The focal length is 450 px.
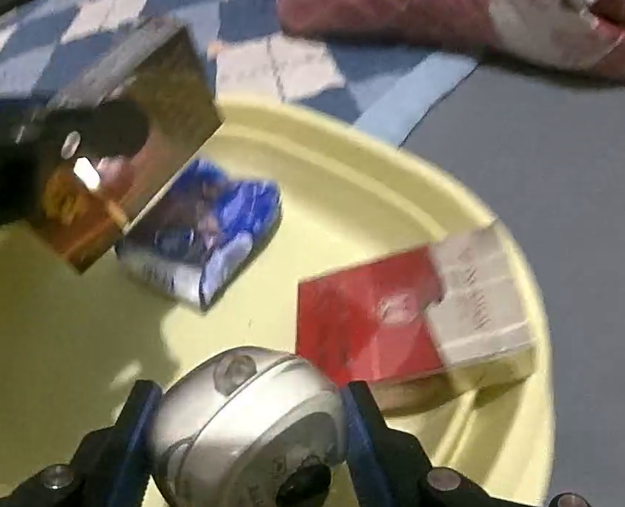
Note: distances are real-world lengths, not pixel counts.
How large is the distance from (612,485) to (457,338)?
0.104 metres

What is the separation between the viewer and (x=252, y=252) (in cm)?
21.9

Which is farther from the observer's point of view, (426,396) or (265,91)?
(265,91)

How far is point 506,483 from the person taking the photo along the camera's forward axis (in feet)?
0.404

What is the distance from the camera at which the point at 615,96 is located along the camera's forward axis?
0.330 meters

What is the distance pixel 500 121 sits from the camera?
29.4 cm

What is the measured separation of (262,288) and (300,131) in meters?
0.085

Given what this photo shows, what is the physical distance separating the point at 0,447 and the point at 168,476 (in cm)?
11.3

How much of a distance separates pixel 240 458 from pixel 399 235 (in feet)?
0.496

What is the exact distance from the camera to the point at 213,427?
0.269 feet

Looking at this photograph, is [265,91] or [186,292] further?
[265,91]

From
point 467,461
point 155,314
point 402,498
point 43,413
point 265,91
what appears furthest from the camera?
point 265,91

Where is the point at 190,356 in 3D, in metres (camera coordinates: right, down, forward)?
(-0.051, 0.044, 0.185)

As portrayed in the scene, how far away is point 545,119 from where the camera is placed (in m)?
0.298

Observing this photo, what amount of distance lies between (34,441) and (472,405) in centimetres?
17.1

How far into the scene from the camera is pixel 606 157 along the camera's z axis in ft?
0.894

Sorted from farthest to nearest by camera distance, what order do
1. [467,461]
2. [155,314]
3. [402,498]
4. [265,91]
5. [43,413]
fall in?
[265,91]
[155,314]
[43,413]
[467,461]
[402,498]

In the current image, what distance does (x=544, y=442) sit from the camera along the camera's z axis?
13.4 cm

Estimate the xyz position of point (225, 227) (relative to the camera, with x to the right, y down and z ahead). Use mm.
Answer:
(-40, -13, 210)

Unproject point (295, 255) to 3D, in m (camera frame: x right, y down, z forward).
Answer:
(-0.008, 0.001, 0.219)

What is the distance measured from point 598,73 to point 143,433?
437mm

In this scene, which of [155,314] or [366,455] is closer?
[366,455]

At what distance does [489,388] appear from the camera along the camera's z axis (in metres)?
0.149
